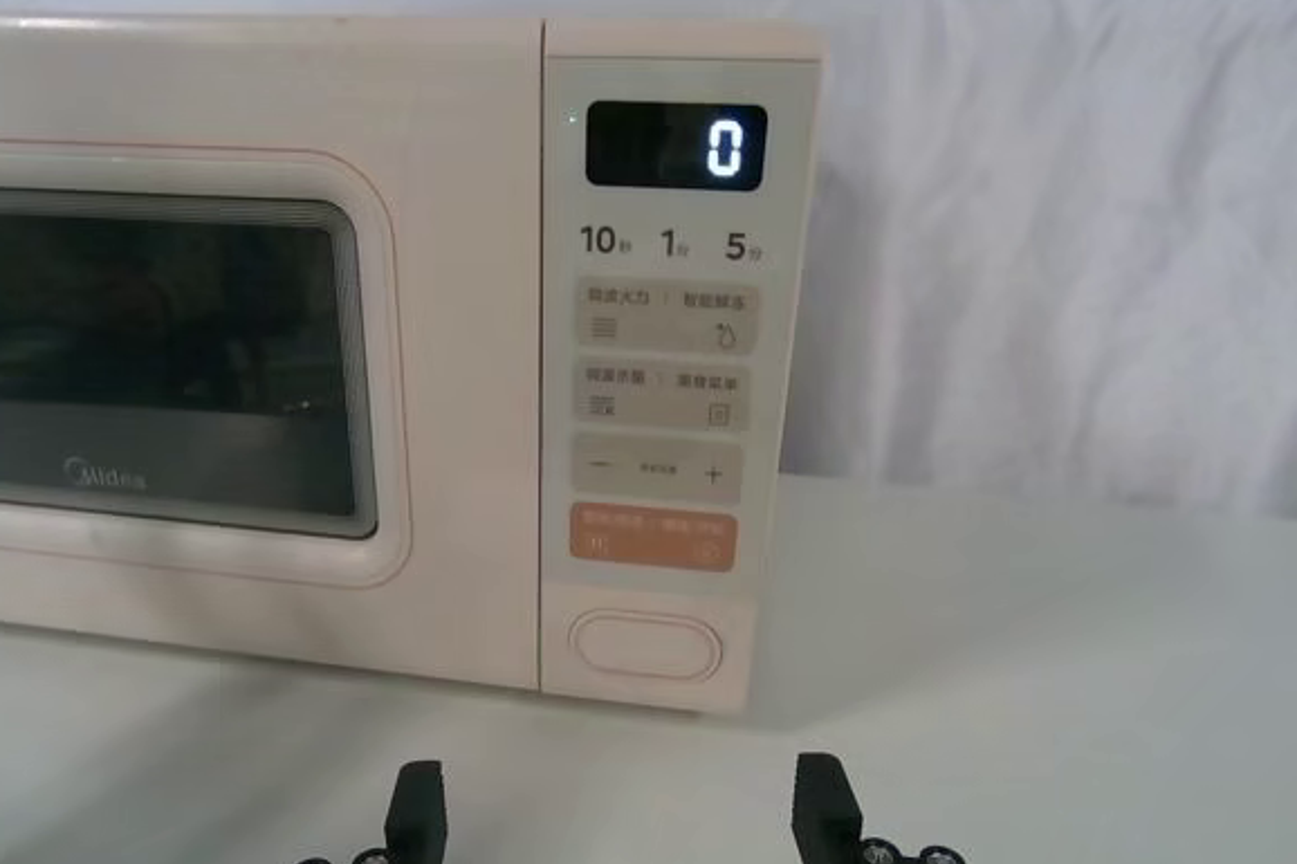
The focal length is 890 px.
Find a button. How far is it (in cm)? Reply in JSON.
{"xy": [649, 647], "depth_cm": 33.1}
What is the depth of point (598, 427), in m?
0.298
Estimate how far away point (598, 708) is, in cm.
36.4
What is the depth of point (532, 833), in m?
0.303
